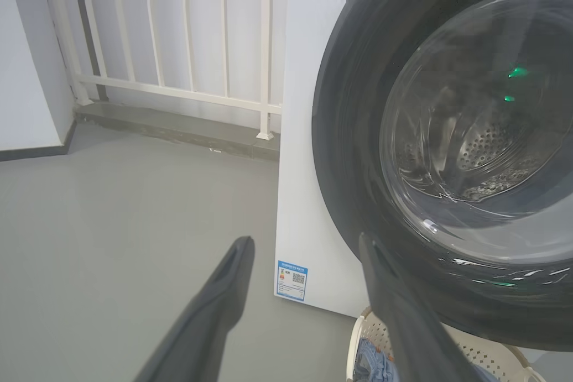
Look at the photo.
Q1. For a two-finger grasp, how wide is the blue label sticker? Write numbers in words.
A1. seven centimetres

